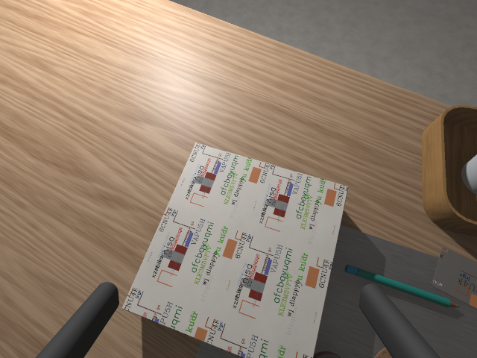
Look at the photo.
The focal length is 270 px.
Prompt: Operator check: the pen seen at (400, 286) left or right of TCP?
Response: That's right.

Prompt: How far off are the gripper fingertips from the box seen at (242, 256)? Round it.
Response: Around 8 inches to the box seen at (242, 256).

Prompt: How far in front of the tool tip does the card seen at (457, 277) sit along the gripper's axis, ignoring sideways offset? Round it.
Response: The card seen at (457, 277) is 8 inches ahead.

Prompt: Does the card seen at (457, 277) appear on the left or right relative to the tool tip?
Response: The answer is right.

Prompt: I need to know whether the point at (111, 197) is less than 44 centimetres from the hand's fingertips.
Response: Yes.

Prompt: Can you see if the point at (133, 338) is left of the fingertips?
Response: Yes.

